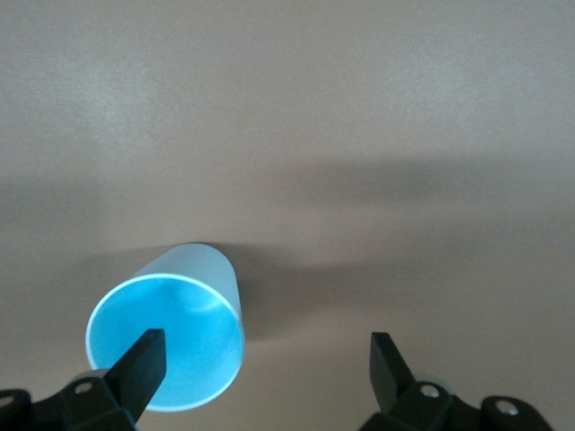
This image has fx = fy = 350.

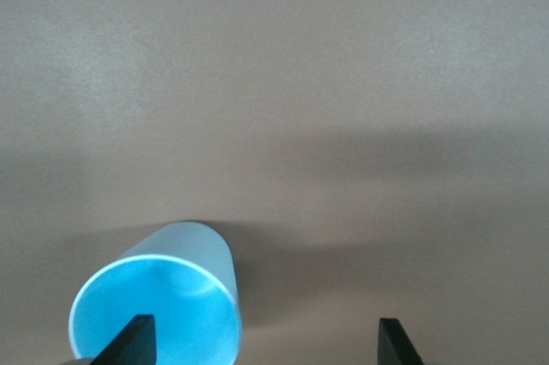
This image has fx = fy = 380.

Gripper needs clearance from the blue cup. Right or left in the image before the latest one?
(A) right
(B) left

A

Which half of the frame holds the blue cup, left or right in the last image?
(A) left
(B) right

A

